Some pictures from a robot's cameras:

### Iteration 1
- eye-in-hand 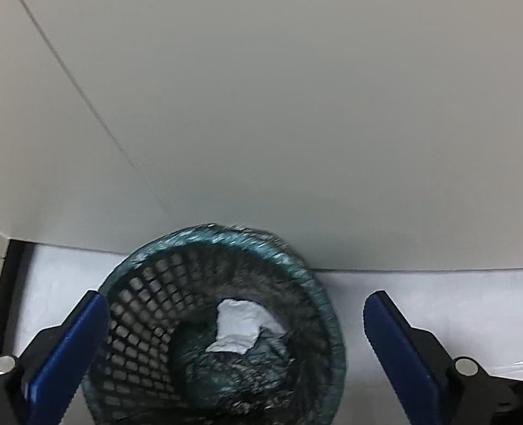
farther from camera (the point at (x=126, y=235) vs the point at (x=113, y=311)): The point at (x=126, y=235)
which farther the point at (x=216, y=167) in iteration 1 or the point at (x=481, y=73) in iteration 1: The point at (x=216, y=167) in iteration 1

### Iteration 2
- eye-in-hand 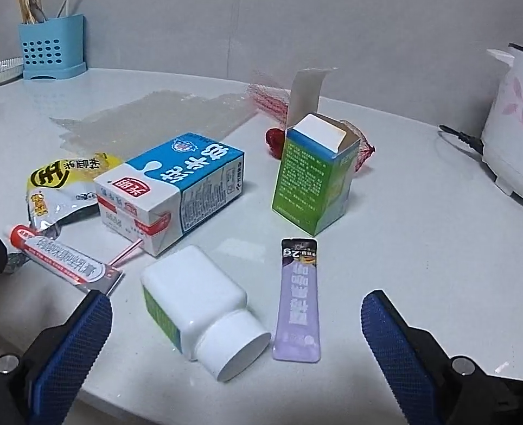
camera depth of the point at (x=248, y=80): 23 inches
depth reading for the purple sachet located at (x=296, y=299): 8 inches
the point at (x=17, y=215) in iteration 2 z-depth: 9 inches

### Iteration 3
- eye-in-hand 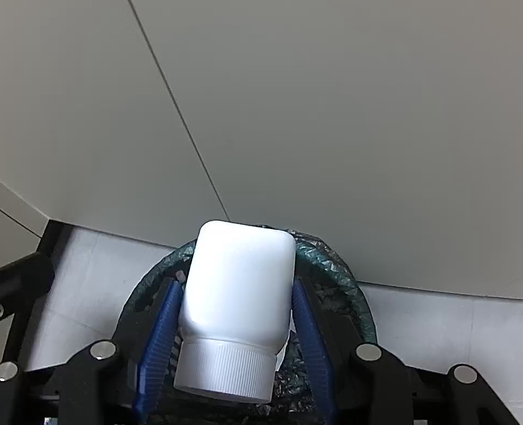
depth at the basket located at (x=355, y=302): 13 inches

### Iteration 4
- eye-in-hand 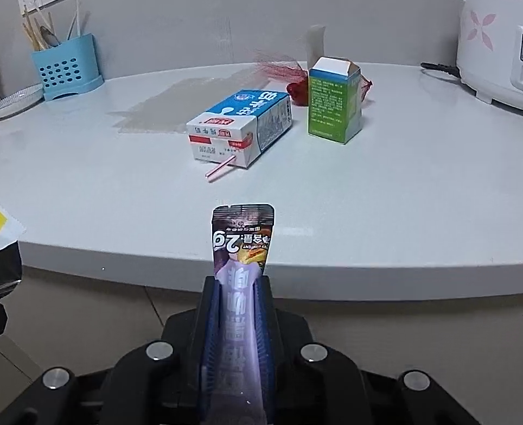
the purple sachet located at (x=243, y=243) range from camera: 5 inches

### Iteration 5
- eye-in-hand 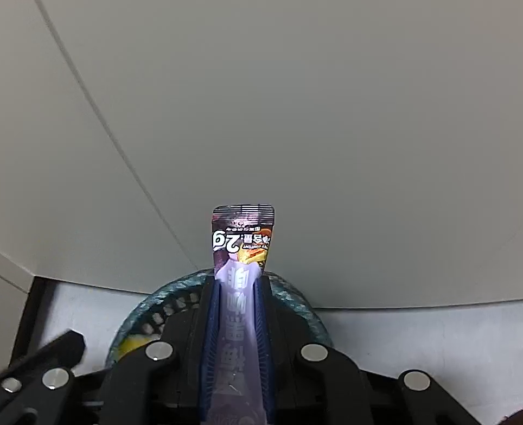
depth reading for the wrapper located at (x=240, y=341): 4 inches
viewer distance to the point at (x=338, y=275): 15 inches
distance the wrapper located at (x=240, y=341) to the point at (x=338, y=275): 12 inches
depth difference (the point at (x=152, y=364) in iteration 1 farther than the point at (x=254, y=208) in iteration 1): 5 inches
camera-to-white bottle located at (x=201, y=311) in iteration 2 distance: 6 inches
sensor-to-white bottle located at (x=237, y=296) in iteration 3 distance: 5 inches
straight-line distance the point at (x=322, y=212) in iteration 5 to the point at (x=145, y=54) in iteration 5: 7 inches
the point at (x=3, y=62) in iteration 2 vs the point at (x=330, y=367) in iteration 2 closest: The point at (x=330, y=367) in iteration 2
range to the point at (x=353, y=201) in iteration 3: 11 inches
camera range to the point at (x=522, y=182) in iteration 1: 8 inches
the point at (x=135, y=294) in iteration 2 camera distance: 8 inches
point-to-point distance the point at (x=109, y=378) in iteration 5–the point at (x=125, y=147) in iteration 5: 8 inches
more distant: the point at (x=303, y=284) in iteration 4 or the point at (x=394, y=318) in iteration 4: The point at (x=394, y=318) in iteration 4
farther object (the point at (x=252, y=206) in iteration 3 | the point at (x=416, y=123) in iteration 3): The point at (x=252, y=206) in iteration 3
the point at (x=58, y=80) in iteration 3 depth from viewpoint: 8 inches
